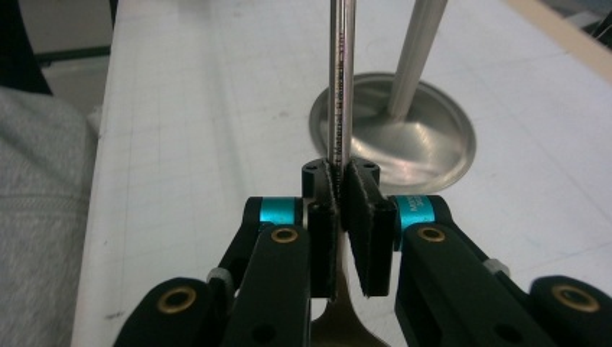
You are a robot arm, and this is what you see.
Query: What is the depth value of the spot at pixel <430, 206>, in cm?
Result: 8.3 cm
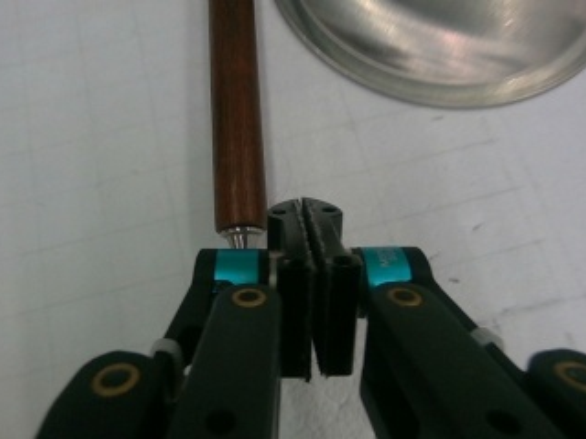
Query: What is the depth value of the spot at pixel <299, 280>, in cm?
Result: 7.4 cm
